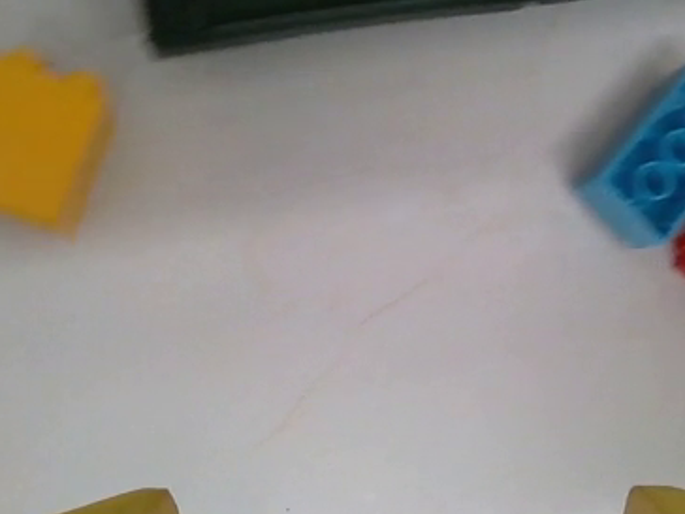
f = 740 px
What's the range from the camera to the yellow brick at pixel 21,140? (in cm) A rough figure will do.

Somewhere near 20 cm.

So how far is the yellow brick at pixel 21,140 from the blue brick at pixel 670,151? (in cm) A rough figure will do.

They're about 20 cm apart.

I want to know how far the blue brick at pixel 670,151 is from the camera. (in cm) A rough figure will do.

Approximately 25 cm.

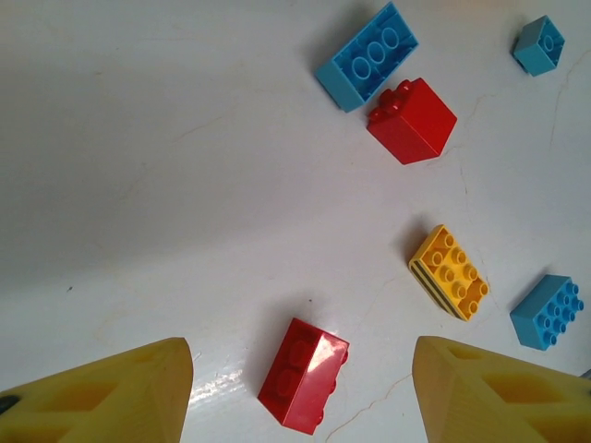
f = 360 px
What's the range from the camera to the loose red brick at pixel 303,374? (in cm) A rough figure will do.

Somewhere near 18 cm.

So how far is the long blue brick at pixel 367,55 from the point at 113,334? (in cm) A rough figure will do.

They're about 20 cm apart.

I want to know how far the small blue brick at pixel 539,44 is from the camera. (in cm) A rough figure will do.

Approximately 30 cm.

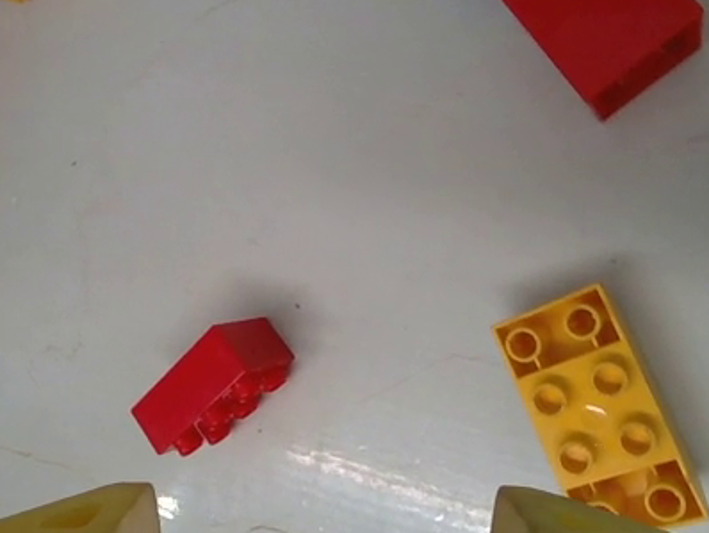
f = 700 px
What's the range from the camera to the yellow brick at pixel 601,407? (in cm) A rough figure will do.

Somewhere near 18 cm.

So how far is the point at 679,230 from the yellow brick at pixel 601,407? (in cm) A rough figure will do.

They're about 5 cm apart.

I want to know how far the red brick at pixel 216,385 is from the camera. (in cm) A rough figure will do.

Approximately 22 cm.

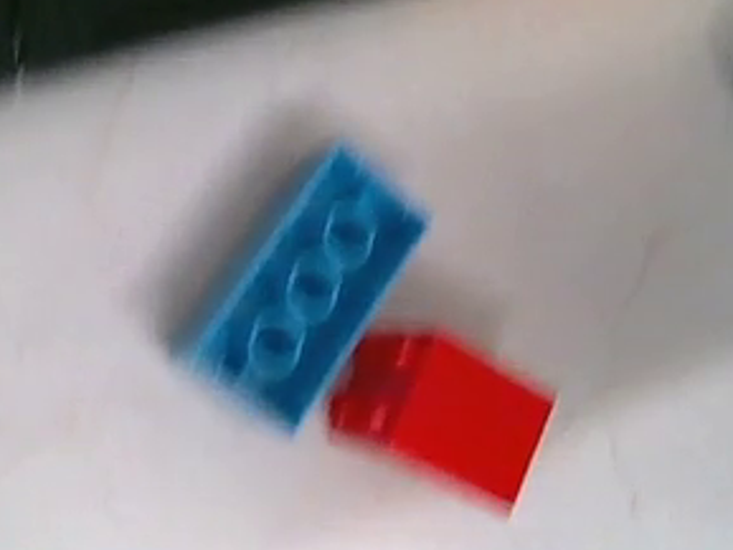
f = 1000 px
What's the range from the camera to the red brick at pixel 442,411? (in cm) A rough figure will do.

Somewhere near 24 cm.

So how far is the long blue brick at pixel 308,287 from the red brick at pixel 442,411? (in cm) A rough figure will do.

They're about 4 cm apart.

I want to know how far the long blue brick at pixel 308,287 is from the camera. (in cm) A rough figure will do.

Approximately 24 cm.

